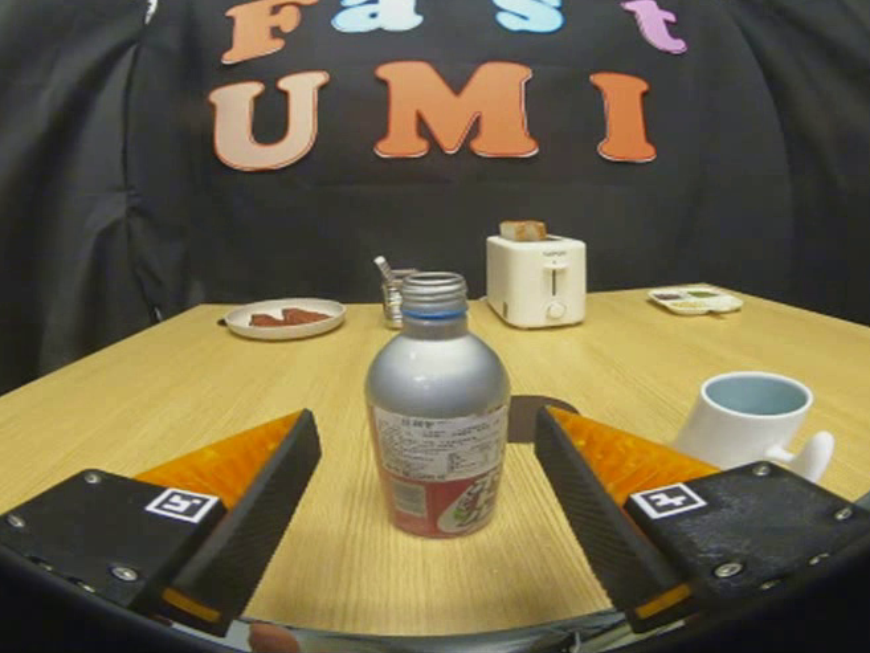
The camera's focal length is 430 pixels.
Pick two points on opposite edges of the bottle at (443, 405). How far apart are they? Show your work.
Actual size ≈ 6.0 cm
Opposite edges: (367, 405), (509, 405)
Size in the image = 509 − 367 = 142 px
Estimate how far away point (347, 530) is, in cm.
19.4
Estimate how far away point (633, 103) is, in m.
0.744
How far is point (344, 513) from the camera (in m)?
0.210
